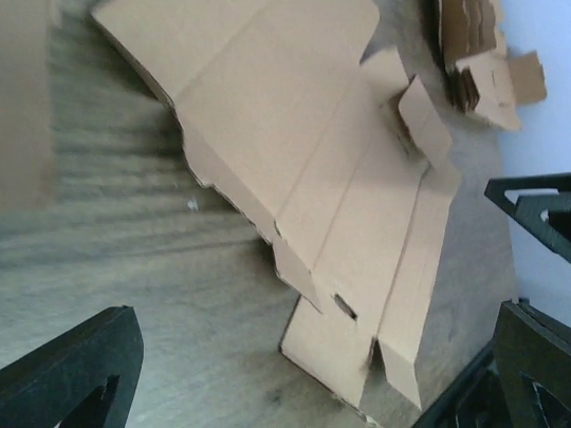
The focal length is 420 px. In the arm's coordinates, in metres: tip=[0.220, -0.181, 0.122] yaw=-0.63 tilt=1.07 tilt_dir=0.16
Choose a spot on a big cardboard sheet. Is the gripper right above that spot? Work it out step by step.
Big cardboard sheet: at (13, 4)
Spot straight below the gripper: (90, 308)
Error right in the picture ≈ -0.049 m
Error up in the picture ≈ 0.096 m
Picture right, in the arm's axes = (cos(yaw), sin(yaw)) = (cos(-0.63), sin(-0.63)) = (0.808, -0.589)
Picture up, in the arm's axes = (-sin(yaw), cos(yaw)) = (0.589, 0.808)
Move = error right · picture right + error up · picture up = -0.049 · (0.808, -0.589) + 0.096 · (0.589, 0.808) = (0.017, 0.106) m
Goal = tip + move = (0.220, -0.181) + (0.017, 0.106) = (0.237, -0.075) m
Distance to move = √(0.017² + 0.106²) = 0.107 m
Lined up (within 0.02 m)? 0.107 ≥ 0.02, so no
